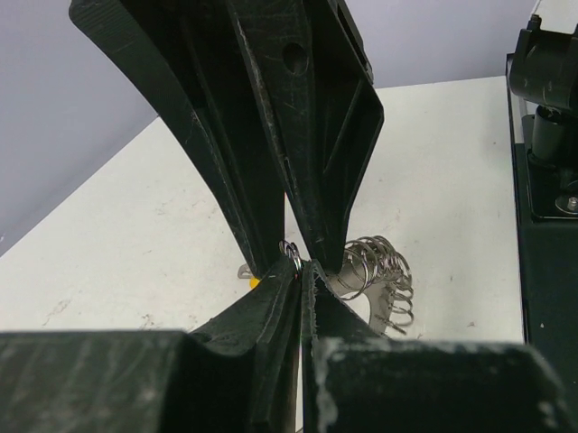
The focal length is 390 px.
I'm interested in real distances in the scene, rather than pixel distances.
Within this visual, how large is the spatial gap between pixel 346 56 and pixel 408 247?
0.917ft

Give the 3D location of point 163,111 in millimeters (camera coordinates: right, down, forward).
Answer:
(-45, -38, 146)

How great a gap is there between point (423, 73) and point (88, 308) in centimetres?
64.6

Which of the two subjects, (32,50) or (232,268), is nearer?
(232,268)

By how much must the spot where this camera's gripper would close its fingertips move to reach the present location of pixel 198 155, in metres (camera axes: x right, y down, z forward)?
(-0.039, -0.042, 0.002)

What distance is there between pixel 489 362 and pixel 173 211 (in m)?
0.573

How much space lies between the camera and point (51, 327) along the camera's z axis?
46.0 centimetres

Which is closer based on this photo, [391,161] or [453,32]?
[391,161]

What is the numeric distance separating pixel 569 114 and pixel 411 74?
39.7 centimetres

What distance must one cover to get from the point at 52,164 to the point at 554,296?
2.577 ft

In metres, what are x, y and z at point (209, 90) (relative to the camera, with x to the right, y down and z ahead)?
(-0.029, -0.046, 0.146)

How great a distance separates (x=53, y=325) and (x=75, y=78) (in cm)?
49.9

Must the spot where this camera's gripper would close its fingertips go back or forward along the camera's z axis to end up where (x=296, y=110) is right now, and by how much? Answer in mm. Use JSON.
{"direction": "back", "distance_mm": 18}

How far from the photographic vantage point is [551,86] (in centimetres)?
32.9

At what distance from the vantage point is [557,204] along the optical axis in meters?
0.365

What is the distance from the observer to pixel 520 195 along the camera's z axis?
0.395 meters

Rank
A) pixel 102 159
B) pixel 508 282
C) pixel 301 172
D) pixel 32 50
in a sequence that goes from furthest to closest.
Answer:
pixel 102 159, pixel 32 50, pixel 508 282, pixel 301 172

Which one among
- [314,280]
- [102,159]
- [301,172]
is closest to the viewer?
[314,280]

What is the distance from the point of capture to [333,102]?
0.158 metres

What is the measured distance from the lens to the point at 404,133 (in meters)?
0.556

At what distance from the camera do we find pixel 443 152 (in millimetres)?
494

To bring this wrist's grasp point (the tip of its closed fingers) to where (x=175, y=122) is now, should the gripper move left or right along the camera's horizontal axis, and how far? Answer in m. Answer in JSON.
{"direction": "left", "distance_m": 0.046}

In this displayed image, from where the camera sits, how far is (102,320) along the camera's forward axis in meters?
0.442

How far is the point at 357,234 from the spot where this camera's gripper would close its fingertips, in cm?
28.6

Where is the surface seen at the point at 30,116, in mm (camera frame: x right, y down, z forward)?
(-437, -169, 687)

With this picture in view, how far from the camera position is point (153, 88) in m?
0.142

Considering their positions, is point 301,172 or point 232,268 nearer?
point 301,172
